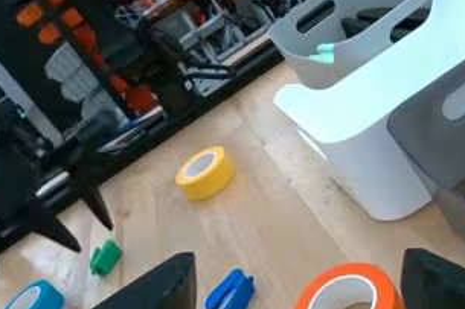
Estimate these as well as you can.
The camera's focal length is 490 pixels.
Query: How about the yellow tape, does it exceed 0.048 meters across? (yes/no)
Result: yes
